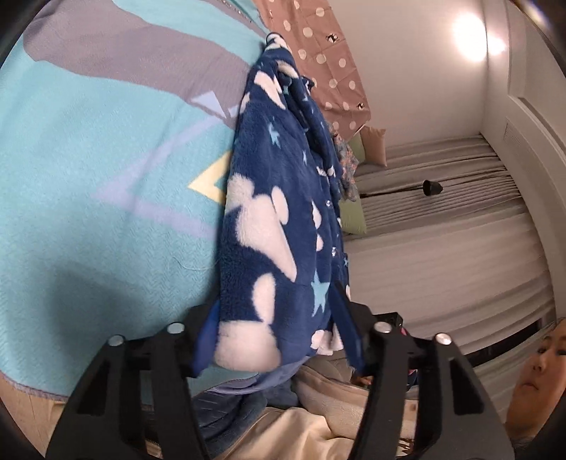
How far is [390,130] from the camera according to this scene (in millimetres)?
1669

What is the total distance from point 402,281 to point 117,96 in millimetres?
1675

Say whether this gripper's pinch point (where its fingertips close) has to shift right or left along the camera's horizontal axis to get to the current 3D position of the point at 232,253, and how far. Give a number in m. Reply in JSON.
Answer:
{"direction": "left", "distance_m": 0.023}

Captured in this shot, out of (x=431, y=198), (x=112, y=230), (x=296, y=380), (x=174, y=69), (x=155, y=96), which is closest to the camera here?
(x=112, y=230)

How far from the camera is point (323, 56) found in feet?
3.201

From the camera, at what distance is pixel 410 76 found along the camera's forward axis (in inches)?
45.84

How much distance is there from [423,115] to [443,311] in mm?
1659

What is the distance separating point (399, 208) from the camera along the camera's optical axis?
1568 millimetres

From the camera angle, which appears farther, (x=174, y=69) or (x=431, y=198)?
(x=431, y=198)

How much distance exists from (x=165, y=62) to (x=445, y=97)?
2.181 m

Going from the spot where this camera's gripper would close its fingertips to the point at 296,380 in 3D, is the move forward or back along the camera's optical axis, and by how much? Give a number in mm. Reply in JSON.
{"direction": "forward", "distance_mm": 246}

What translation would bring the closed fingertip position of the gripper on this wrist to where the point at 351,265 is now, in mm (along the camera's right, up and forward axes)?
(533, -224, 1441)

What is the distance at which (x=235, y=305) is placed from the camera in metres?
0.093

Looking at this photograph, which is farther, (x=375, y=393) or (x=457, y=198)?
(x=457, y=198)

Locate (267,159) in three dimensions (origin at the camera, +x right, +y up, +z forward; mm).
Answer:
(-9, 52, 151)

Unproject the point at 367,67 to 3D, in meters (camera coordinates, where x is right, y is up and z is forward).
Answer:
(0.634, 1.193, 1.163)

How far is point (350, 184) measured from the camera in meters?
0.772

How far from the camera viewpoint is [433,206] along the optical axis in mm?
1429

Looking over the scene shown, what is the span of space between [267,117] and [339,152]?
53.7 cm

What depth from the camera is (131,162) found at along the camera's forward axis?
0.087 metres

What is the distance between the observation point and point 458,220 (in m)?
1.295

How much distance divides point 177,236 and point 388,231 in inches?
66.82

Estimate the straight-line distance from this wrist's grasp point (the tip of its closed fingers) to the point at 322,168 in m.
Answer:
0.329

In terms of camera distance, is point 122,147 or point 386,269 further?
point 386,269

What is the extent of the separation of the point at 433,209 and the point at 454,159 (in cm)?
64.5

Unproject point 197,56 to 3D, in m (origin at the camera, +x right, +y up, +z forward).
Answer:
(-0.086, 0.181, 0.160)

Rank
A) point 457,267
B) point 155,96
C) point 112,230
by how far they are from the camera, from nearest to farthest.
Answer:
point 112,230
point 155,96
point 457,267
